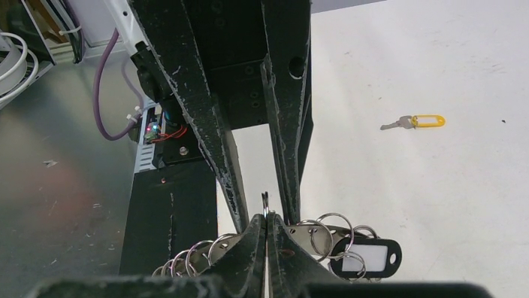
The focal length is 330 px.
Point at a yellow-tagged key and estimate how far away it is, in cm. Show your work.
Position in the image: (439, 123)
Edges: (411, 120), (445, 120)
Apparent span = 445 − 411 = 34 px
True span ≈ 4.9 cm
Depth = focal length × true span / apparent span = 330 × 4.9 / 34 = 47.6 cm
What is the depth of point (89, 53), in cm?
70.8
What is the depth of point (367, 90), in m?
0.533
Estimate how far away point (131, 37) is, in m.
0.410
